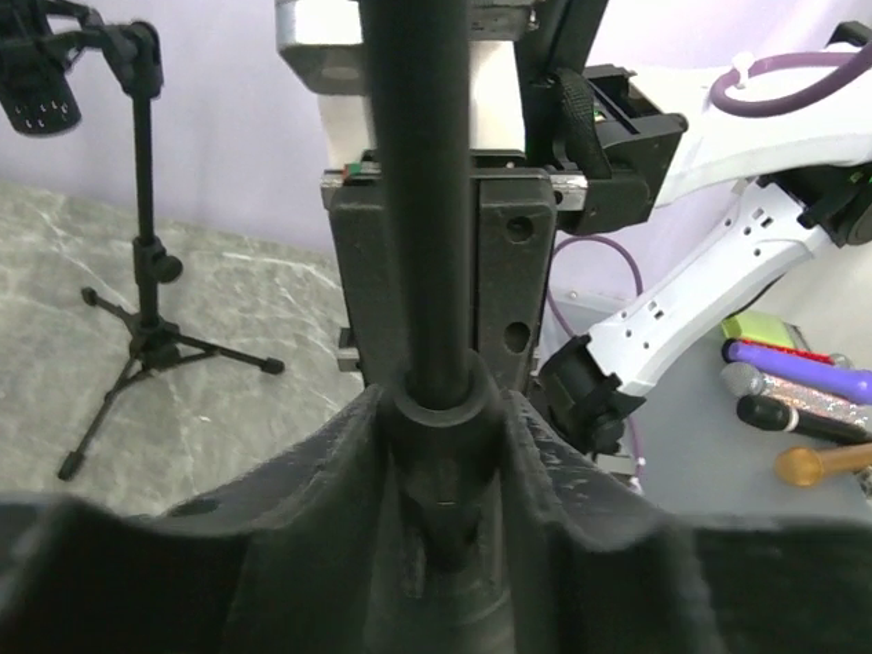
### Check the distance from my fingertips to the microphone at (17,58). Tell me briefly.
Estimated at 33.7 cm.

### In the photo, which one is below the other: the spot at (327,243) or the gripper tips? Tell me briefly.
The gripper tips appear below the spot at (327,243) in the photo.

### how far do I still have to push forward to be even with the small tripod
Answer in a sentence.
It's 23.7 cm.

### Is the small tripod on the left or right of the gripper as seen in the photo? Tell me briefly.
Left, as far as I can tell.

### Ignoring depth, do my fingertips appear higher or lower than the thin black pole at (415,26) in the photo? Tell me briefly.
In the photo, the fingertips appear lower than the thin black pole at (415,26).

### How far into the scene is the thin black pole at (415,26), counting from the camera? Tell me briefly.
6.8 cm or so.

